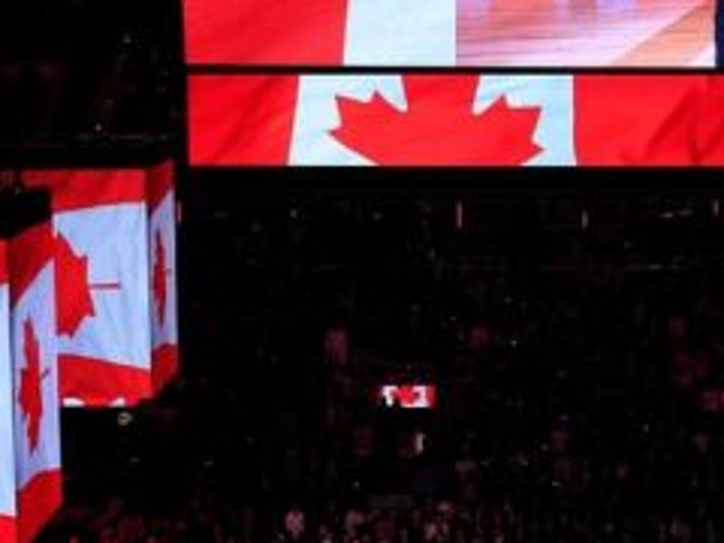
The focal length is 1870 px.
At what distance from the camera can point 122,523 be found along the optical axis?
25674mm

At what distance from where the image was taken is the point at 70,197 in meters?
18.7

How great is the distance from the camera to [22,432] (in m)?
15.6

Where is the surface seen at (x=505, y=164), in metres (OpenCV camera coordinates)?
(1.00, -0.75, 13.12)

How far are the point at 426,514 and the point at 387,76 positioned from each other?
42.5 feet

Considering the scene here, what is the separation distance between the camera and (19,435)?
15510 mm

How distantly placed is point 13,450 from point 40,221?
2056mm

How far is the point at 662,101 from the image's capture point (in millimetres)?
12806

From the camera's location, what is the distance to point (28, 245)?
52.1 feet

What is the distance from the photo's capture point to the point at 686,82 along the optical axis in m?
12.8

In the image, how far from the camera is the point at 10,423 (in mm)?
15281

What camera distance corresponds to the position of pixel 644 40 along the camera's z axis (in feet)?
42.2

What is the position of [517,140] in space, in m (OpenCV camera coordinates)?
(1.08, -0.92, 13.03)

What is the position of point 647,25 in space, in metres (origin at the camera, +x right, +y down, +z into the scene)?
(1.97, -1.72, 12.89)
